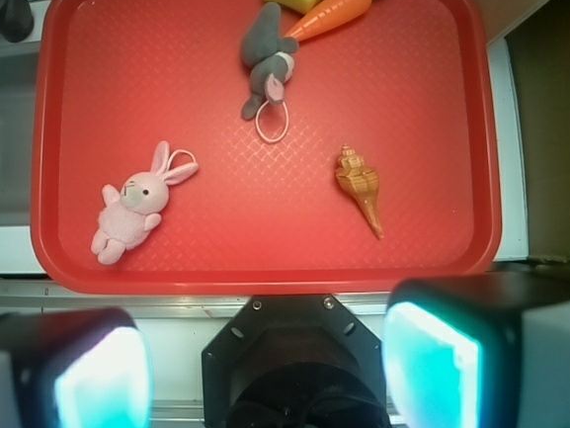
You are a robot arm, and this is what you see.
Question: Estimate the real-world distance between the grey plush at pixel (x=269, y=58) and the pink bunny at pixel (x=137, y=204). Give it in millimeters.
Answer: 151

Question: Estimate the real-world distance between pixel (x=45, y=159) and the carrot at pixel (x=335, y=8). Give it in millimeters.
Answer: 275

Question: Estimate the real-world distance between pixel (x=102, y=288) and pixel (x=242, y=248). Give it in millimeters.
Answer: 118

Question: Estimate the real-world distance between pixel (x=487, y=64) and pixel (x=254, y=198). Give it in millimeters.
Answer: 240

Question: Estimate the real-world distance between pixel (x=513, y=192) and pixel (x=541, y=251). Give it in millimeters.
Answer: 61

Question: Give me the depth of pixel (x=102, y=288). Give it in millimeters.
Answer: 252

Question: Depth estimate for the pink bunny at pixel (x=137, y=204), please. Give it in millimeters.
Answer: 247

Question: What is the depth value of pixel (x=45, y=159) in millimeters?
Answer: 255

